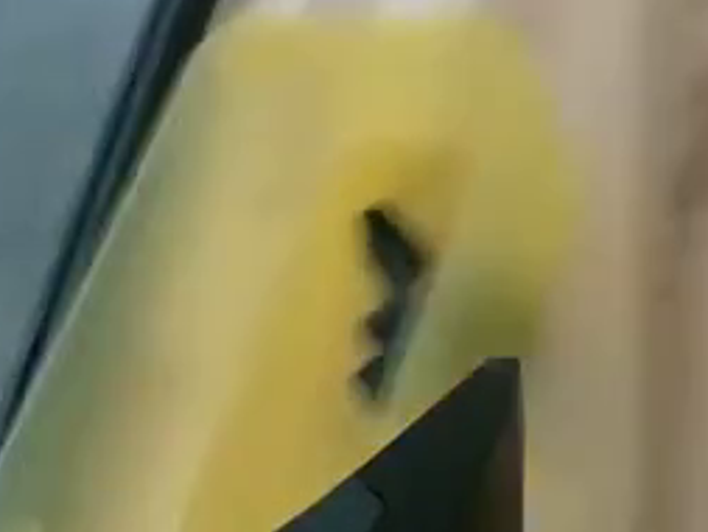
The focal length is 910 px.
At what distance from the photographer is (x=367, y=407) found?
305 millimetres

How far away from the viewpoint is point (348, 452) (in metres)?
0.303

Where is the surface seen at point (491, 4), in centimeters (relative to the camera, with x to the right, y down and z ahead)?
(5.3, -10.2, 34.7)

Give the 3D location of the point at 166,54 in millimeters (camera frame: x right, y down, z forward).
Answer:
(-80, -94, 424)

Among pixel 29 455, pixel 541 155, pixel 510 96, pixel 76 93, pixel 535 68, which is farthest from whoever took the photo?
pixel 76 93

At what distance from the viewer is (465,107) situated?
25.9 centimetres

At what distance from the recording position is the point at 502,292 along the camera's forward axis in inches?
10.29

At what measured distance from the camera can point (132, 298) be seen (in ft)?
1.047

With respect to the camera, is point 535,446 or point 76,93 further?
point 76,93

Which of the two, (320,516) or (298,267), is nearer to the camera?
(320,516)

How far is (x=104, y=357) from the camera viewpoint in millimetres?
314

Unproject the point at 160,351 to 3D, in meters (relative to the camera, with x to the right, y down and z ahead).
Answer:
(-0.064, 0.029, 0.332)

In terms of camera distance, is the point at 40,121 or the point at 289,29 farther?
the point at 40,121

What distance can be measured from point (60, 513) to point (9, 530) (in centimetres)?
1.6

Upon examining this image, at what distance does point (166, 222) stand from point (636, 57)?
0.556ft

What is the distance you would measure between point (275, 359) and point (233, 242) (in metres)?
0.048

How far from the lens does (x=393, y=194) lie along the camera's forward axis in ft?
1.099

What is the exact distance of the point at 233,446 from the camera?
1.080ft

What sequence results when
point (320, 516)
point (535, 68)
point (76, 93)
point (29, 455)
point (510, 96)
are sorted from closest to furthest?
point (320, 516), point (510, 96), point (29, 455), point (535, 68), point (76, 93)

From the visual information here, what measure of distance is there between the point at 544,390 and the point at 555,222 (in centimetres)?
5.3

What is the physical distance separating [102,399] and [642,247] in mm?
179

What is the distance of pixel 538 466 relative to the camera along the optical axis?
0.864 ft

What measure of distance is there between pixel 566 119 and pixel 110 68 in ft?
6.300
